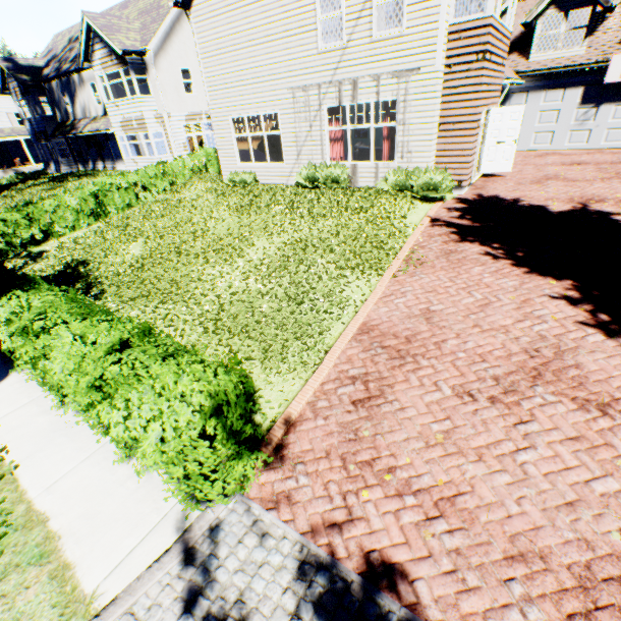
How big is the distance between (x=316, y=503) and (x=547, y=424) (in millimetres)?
3224

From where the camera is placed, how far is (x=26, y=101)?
30420 millimetres

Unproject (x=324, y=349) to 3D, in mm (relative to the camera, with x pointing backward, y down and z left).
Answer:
(-6214, 749, -263)

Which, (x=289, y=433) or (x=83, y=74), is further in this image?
(x=83, y=74)

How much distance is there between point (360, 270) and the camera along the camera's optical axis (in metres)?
8.10

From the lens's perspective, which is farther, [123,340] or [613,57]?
[613,57]

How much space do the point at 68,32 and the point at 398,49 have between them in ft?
118

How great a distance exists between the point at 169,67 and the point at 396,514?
27110mm

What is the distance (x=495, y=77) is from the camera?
1132 cm

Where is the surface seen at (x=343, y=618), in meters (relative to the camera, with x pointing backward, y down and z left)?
(-3.06, 2.90, -0.31)

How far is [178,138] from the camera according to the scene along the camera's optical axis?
22750mm

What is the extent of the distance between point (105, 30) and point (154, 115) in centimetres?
460

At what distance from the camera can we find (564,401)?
15.0ft

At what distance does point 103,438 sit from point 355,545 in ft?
13.2

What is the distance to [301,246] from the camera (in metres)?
9.76

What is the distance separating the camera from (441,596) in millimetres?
3149

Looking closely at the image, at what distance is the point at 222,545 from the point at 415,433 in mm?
2770

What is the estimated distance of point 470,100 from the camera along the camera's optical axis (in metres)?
10.1

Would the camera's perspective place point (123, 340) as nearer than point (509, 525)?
No

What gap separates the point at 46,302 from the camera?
17.2 feet

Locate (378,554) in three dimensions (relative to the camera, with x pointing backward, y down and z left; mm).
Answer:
(-3488, 2614, -726)

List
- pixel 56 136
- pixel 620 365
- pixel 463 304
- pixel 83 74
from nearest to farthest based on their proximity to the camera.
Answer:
pixel 620 365 < pixel 463 304 < pixel 83 74 < pixel 56 136

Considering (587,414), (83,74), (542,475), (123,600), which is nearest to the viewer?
(123,600)
